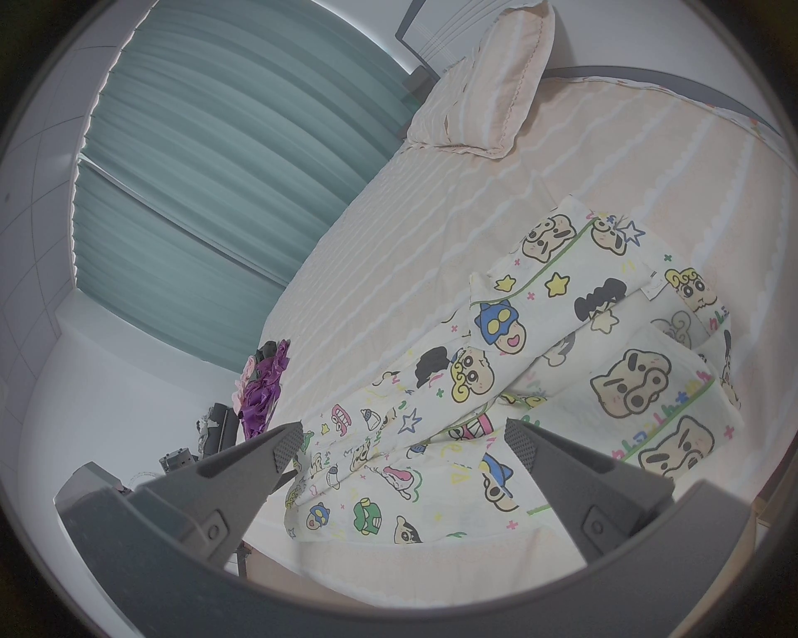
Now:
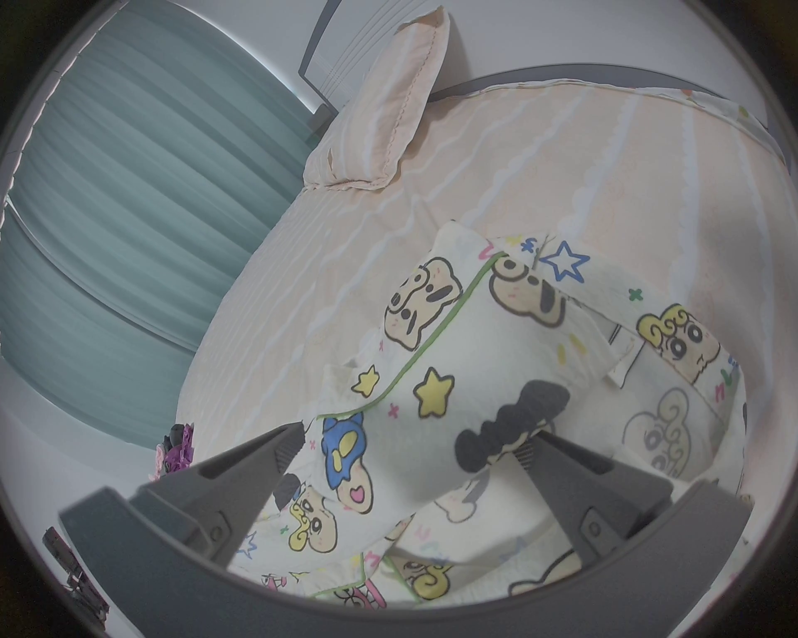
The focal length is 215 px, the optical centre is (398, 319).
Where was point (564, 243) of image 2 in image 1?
[632, 222]
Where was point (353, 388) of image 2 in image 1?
[495, 287]
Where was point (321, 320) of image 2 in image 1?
[455, 251]
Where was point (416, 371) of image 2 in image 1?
[546, 274]
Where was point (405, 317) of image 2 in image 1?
[540, 244]
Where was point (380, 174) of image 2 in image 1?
[496, 145]
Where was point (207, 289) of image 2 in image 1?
[301, 231]
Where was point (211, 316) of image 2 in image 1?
[305, 255]
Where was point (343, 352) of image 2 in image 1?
[478, 271]
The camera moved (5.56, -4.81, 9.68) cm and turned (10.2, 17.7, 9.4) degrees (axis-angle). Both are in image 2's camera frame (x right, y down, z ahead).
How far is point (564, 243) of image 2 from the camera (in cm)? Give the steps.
Match in image 1: (632, 222)
Lens distortion: too large to triangulate
Depth ≈ 10.1 cm
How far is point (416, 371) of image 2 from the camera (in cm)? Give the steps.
Match in image 1: (546, 274)
Lens distortion: too large to triangulate
Depth ≈ 10.0 cm
